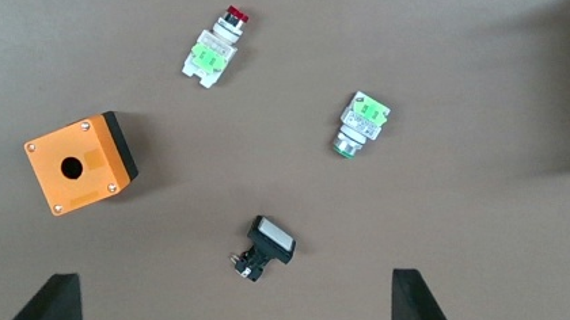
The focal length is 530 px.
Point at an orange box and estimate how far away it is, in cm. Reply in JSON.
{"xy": [83, 163], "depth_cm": 49.5}
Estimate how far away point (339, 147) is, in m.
0.524
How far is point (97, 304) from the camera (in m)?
0.575
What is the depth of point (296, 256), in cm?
56.2
